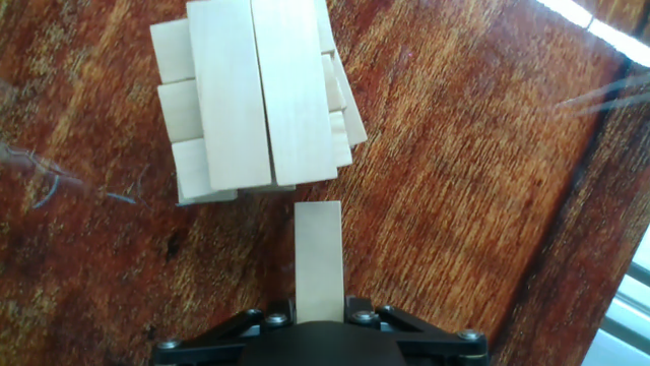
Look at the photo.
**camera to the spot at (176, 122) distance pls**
19.6 cm.

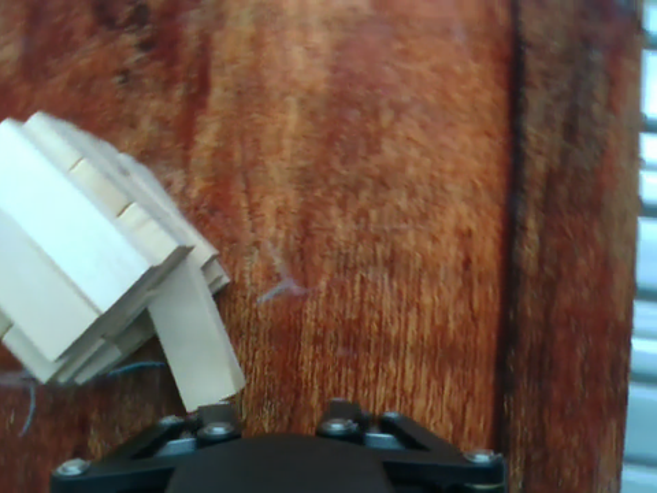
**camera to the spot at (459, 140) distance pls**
31.4 cm.

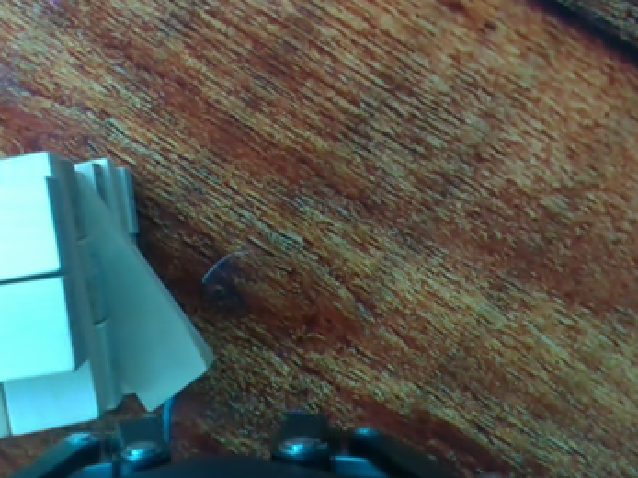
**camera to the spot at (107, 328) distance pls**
24.9 cm.

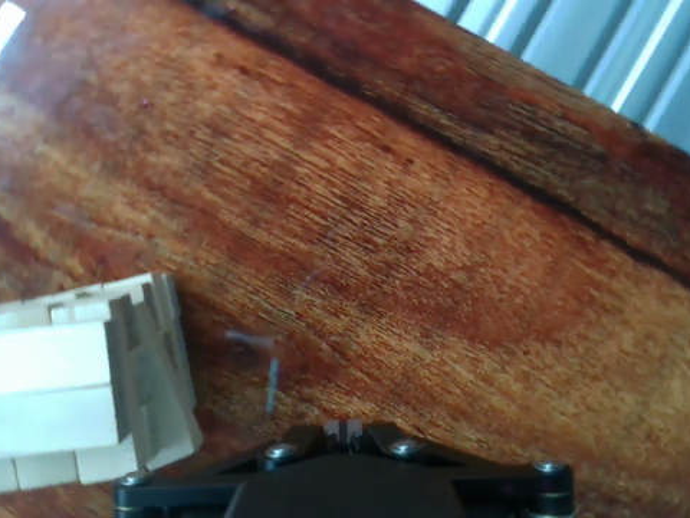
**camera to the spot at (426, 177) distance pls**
36.3 cm.

